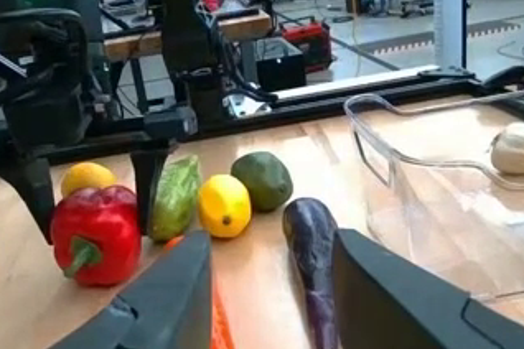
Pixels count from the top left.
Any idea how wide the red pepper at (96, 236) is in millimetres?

67 millimeters, roughly.

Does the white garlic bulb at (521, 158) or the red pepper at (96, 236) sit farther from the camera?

Probably the white garlic bulb.

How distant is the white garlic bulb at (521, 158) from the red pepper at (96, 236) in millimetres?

Just about 379 millimeters.

